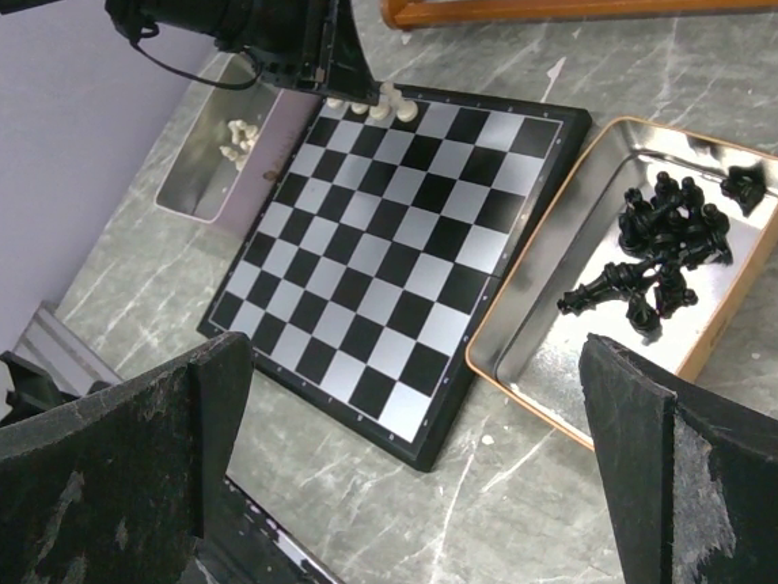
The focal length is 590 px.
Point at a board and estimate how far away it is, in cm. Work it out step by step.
Position in the image: (408, 200)
Edge pixels: (312, 403), (455, 94)
Size in pixels = √((455 - 312)² + (403 - 94)²) = 340 px
Physical size ≈ 27.9 cm
Distance = focal length × physical size / size in pixels = 590 × 27.9 / 340 = 48.4 cm
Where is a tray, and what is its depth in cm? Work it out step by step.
Position in the image: (524, 349)
Edge pixels: (545, 418), (715, 138)
Size in pixels = √((715 - 545)² + (418 - 138)²) = 328 px
Physical size ≈ 20.3 cm
Distance = focal length × physical size / size in pixels = 590 × 20.3 / 328 = 36.5 cm
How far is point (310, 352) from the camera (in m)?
0.47
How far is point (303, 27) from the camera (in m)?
0.42
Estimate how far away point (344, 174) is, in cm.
52.9
